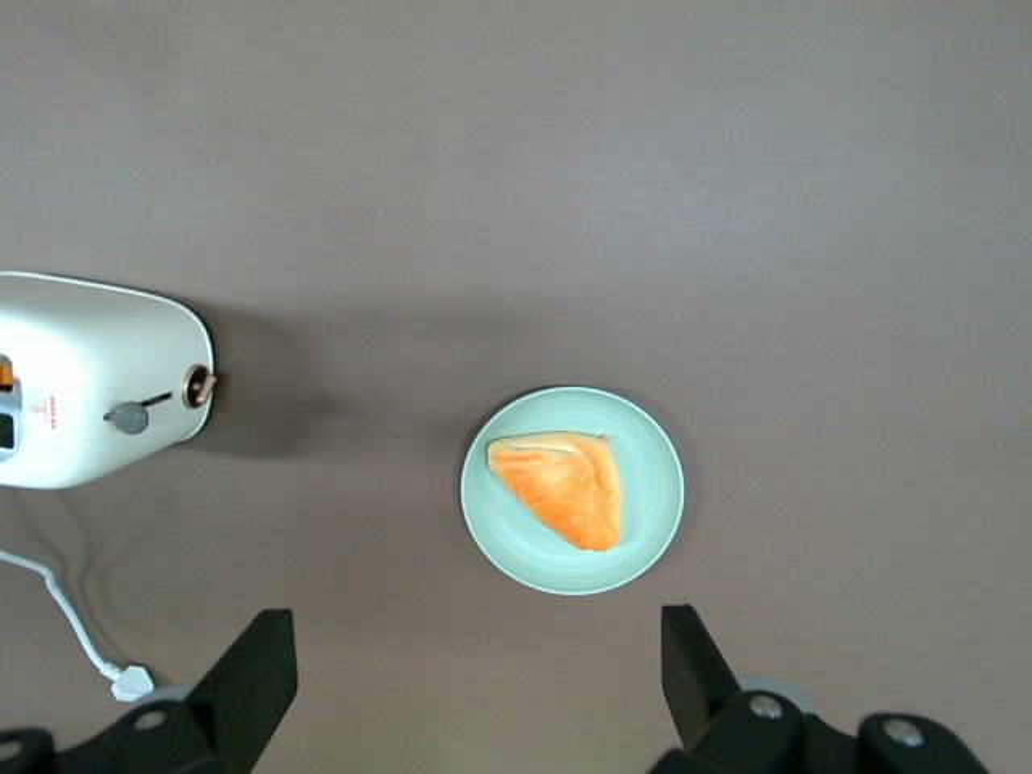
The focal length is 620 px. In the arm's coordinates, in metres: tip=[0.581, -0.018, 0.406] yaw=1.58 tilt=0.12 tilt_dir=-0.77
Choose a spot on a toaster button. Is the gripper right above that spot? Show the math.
Toaster button: at (129, 420)
Going straight down, the gripper lands at: (552, 349)
Error right in the picture ≈ -0.296 m
Error up in the picture ≈ -0.024 m
Picture right, in the arm's axes = (cos(yaw), sin(yaw)) = (cos(1.58), sin(1.58)) = (-0.009, 1.000)
Picture up, in the arm's axes = (-sin(yaw), cos(yaw)) = (-1.000, -0.009)
Move = error right · picture right + error up · picture up = -0.296 · (-0.009, 1.000) + (-0.024) · (-1.000, -0.009) = (0.027, -0.296) m
Goal = tip + move = (0.581, -0.018) + (0.027, -0.296) = (0.608, -0.314) m
Distance to move = √(0.027² + (-0.296)²) = 0.297 m
Lined up (within 0.02 m)? 0.297 ≥ 0.02, so no
